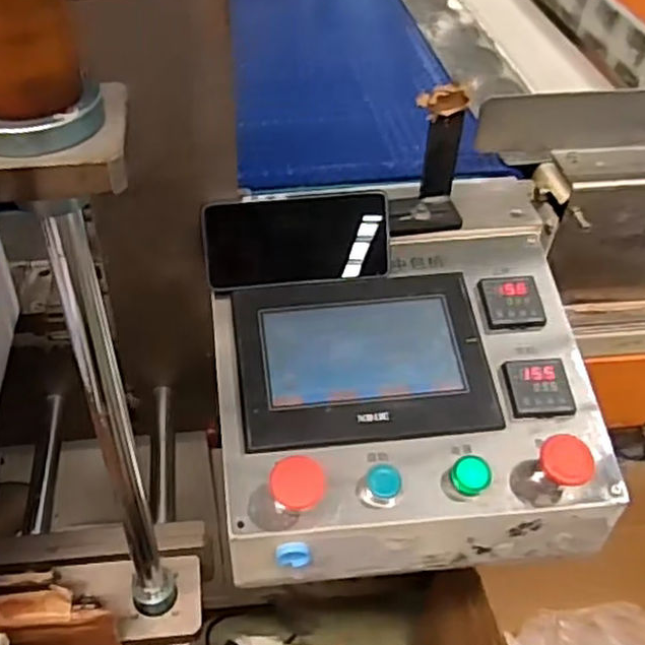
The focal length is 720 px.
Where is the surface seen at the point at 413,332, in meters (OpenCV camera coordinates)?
(0.074, 0.009, 0.616)

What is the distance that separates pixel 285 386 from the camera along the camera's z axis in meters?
0.583

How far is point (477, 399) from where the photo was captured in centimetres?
58.7

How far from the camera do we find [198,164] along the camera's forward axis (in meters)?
0.581

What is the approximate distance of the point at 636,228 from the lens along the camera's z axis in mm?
760

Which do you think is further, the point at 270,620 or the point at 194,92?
the point at 270,620

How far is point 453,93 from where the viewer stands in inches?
24.88

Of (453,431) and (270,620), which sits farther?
(270,620)

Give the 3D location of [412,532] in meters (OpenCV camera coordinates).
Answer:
(0.067, 0.163, 0.561)

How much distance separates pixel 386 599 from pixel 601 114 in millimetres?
841

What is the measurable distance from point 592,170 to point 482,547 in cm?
39.1

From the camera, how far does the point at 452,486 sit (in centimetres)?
56.0

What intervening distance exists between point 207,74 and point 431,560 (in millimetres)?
426

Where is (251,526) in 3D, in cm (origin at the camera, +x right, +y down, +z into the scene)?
(-5.5, 15.3, 53.0)

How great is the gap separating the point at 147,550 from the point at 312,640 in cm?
89.2

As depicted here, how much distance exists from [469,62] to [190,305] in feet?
1.741

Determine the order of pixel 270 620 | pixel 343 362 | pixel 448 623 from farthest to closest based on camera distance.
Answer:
pixel 270 620 → pixel 448 623 → pixel 343 362

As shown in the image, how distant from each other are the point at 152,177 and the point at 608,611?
1.148 meters

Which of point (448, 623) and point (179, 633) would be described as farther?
point (448, 623)

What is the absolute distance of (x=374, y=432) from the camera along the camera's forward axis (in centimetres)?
57.0

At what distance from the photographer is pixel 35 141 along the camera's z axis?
0.839ft

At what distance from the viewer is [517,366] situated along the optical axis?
611 millimetres

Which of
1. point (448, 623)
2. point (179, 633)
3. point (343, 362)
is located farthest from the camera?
point (448, 623)
